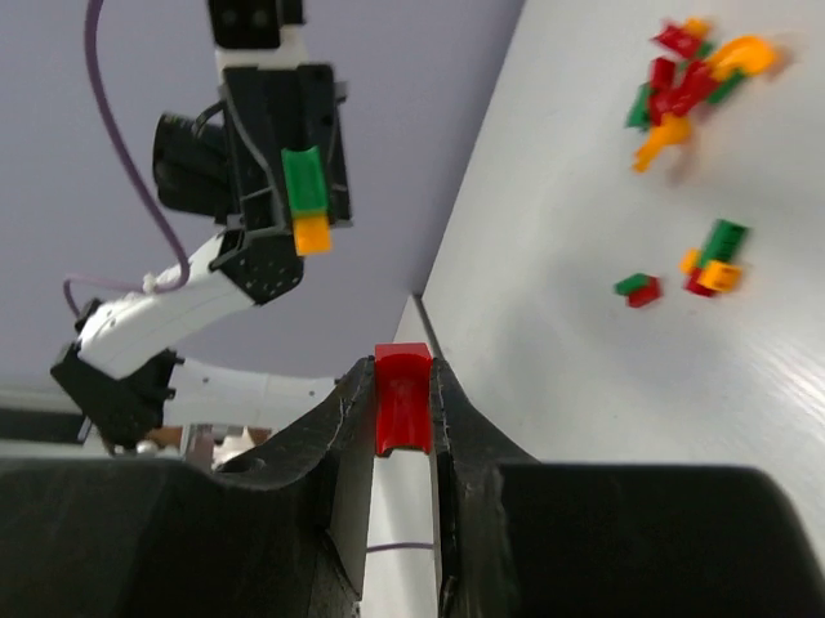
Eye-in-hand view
**Question:** A shout from the camera bounces off each object. Which of the green lego at <307, 192> or the red lego at <402, 363> sends its echo back quicker?
**Answer:** The red lego.

**Question:** Does the green lego at <307, 192> fall short of being as close to the camera as the red lego at <402, 363>?
**Answer:** Yes.

